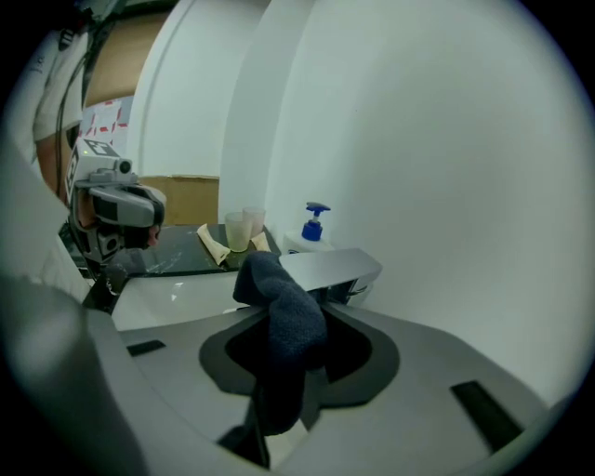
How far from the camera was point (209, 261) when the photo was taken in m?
0.327

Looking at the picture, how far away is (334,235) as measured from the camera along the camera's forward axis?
0.254 metres

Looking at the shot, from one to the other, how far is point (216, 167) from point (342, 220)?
0.843 metres

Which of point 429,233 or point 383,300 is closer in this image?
point 429,233

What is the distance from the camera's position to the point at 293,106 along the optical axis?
375mm

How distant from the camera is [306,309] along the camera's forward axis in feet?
0.239

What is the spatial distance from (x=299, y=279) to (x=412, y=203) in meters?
0.152

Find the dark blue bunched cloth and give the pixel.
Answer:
[265, 280]

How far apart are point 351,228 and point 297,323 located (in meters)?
0.185

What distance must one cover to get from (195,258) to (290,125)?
0.501m

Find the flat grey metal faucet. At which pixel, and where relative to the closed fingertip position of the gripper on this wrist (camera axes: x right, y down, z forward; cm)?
[330,269], offset (3.4, -2.3, 1.1)

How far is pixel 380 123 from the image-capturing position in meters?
0.153

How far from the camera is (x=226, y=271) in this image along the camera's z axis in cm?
32.1

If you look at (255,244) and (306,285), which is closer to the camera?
(306,285)

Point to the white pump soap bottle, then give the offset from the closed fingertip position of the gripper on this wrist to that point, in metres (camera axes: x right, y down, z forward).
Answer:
(313,233), offset (0.029, -0.054, 0.104)

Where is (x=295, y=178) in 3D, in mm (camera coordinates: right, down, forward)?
(-11, -156, 377)

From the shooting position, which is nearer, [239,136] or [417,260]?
[417,260]

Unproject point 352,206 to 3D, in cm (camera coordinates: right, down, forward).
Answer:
(8.6, -4.5, 21.5)

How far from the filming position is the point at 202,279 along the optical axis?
0.935 feet

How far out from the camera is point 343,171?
0.226 metres
